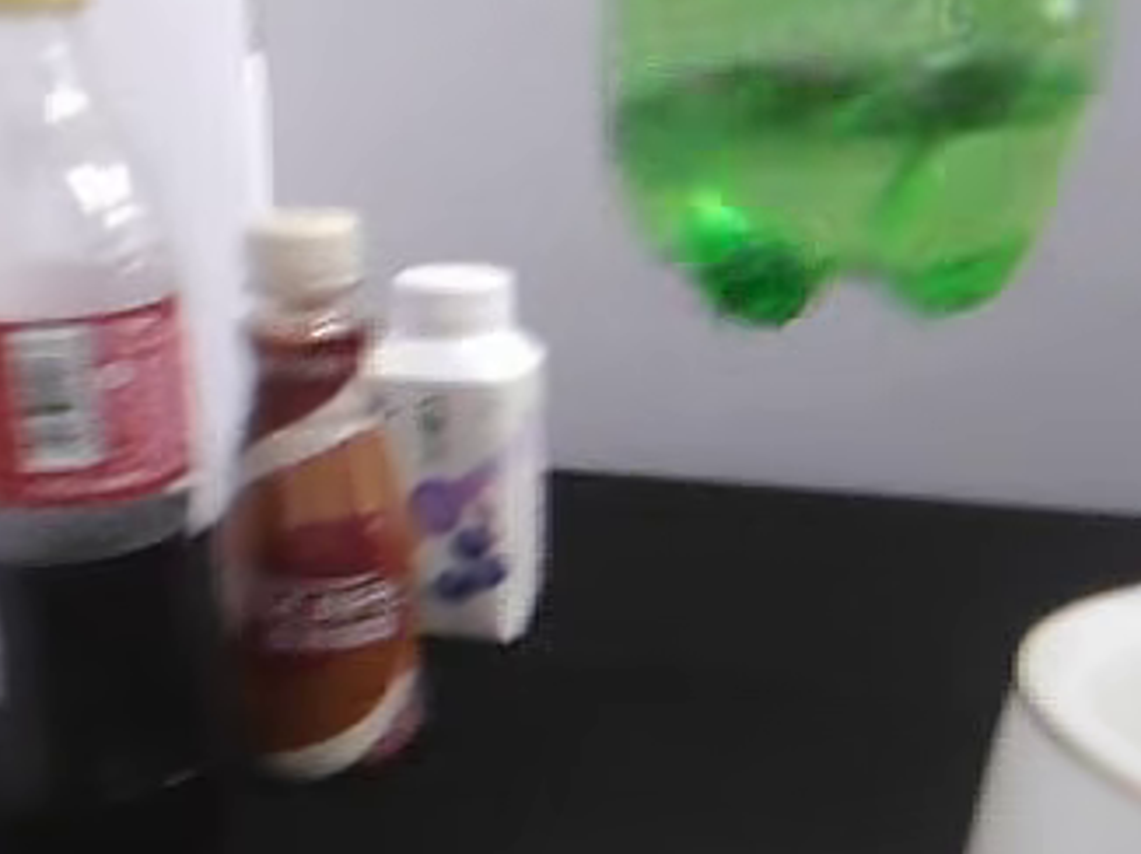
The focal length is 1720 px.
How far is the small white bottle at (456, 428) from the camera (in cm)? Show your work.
Physical span ≈ 11.7 cm
Endpoints: (456, 264), (456, 638)
Span in pixels = 638 - 264 = 374 px
Depth = focal length · physical span / span in pixels = 1720 · 11.7 / 374 = 53.8 cm
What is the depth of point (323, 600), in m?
0.444
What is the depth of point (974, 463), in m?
0.655
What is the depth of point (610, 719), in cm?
49.3
